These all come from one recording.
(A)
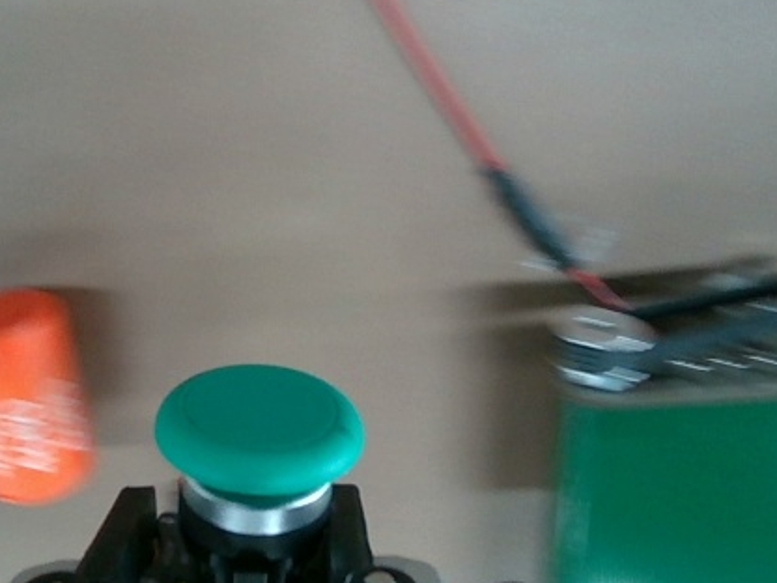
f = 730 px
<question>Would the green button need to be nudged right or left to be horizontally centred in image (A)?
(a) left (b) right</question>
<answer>b</answer>
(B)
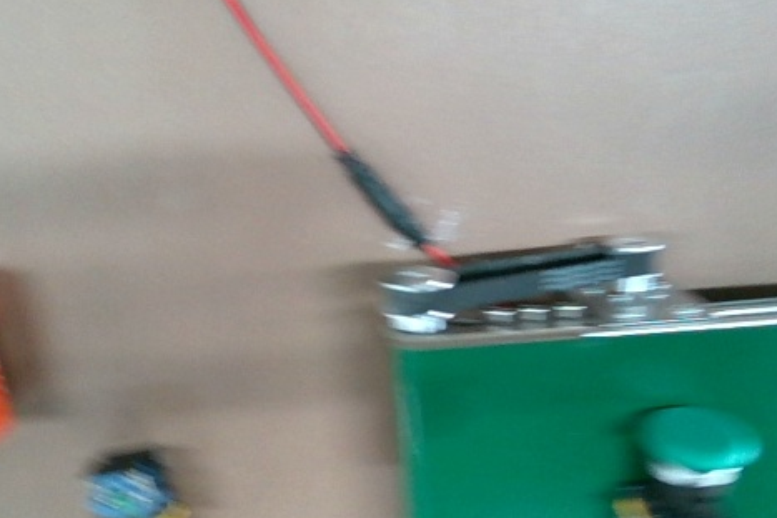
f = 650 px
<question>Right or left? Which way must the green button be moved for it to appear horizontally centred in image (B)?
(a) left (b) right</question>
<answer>a</answer>
